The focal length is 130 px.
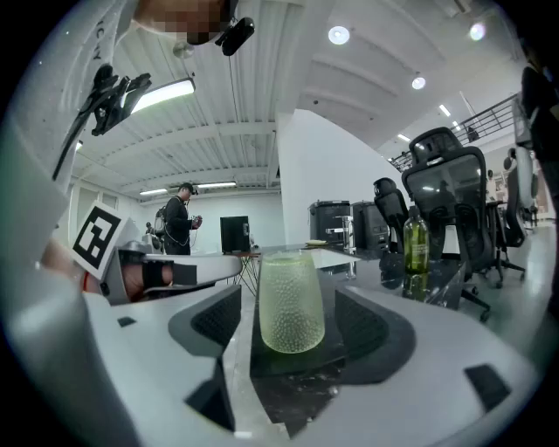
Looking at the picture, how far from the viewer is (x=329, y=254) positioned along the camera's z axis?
60.5 centimetres

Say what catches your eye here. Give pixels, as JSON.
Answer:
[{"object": "cup", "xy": [290, 302]}]
